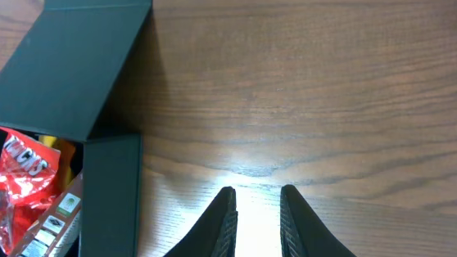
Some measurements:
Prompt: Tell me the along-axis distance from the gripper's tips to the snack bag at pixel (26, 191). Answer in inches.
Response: 6.4

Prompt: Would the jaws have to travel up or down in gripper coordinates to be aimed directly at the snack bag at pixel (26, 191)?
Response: down

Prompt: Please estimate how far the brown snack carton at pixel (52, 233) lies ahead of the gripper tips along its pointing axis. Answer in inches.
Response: 4.5

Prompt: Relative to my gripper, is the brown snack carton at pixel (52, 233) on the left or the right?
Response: left

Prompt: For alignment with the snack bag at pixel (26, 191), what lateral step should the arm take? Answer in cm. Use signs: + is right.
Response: -26.5

